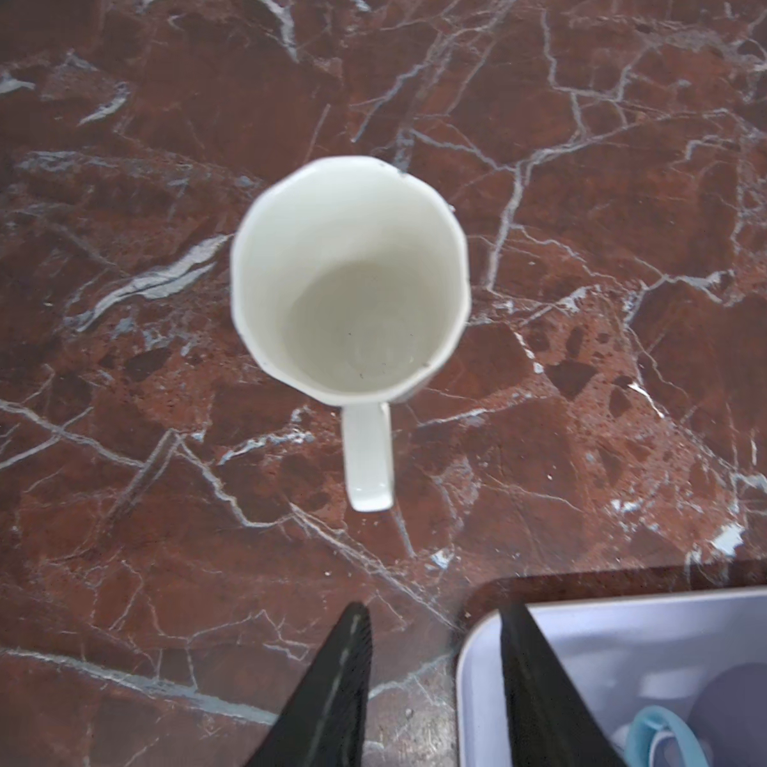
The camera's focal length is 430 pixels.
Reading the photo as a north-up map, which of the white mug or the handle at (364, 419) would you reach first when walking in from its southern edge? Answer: the handle
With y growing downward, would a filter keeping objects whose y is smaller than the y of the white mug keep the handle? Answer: no
